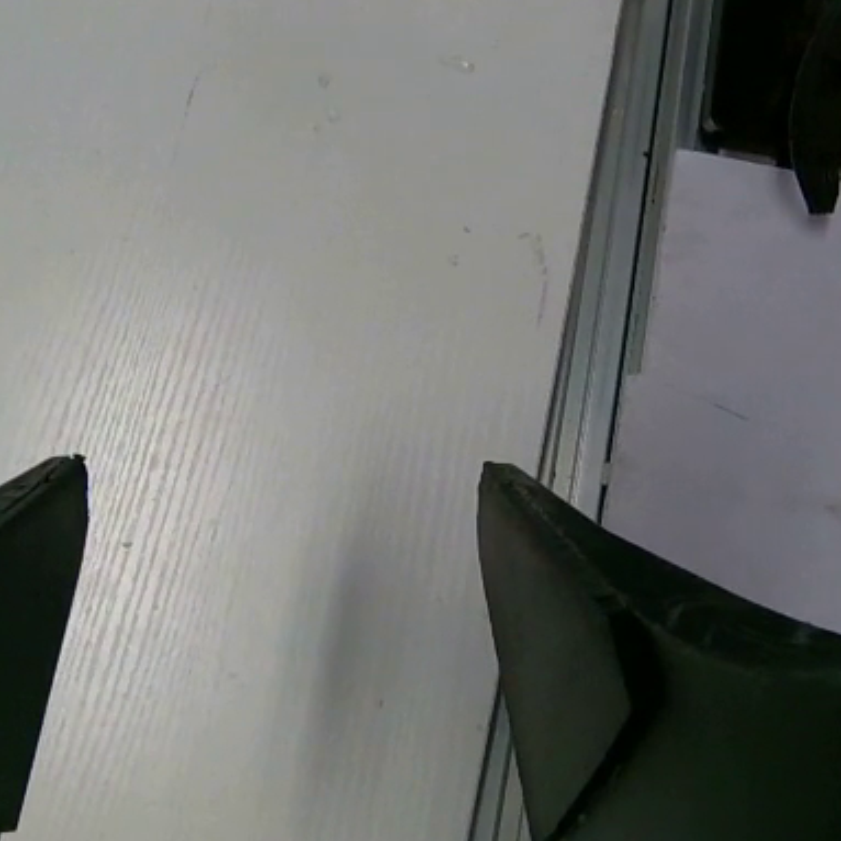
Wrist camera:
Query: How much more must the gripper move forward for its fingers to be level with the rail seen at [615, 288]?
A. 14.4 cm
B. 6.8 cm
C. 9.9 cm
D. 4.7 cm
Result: A
